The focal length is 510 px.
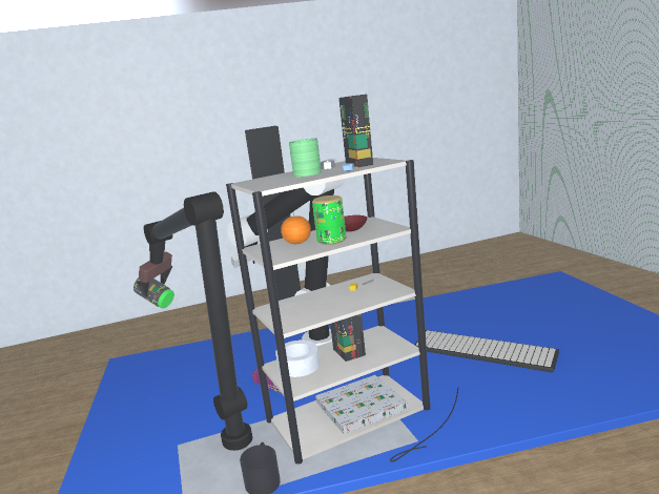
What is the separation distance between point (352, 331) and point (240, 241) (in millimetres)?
388

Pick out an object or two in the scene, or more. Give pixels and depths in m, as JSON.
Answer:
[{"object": "can", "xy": [329, 220], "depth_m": 1.234}, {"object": "box", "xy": [348, 337], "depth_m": 1.373}]

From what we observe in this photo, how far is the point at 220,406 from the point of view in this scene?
1320 mm

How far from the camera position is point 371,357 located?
4.575ft

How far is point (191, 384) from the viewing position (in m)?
1.703

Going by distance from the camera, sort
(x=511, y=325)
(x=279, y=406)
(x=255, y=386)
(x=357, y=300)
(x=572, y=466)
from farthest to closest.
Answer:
(x=572, y=466), (x=511, y=325), (x=255, y=386), (x=279, y=406), (x=357, y=300)

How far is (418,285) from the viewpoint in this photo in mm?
1342

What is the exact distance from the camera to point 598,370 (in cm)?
156.6

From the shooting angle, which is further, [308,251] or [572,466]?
[572,466]

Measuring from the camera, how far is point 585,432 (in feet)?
4.395

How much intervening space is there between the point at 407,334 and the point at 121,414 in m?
1.026

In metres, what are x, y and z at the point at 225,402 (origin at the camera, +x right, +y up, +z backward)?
(-0.274, -0.410, -1.318)

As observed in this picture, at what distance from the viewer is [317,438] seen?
4.448 ft

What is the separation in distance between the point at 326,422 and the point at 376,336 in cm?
28.3

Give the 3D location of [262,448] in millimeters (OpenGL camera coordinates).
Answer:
(-167, -500, -1249)

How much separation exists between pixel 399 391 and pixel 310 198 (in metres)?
0.664

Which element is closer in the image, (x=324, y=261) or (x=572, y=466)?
(x=324, y=261)

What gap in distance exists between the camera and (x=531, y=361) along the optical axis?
63.87 inches
